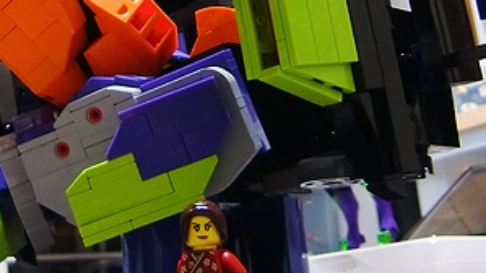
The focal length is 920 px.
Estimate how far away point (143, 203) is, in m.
0.298
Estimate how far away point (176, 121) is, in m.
0.308
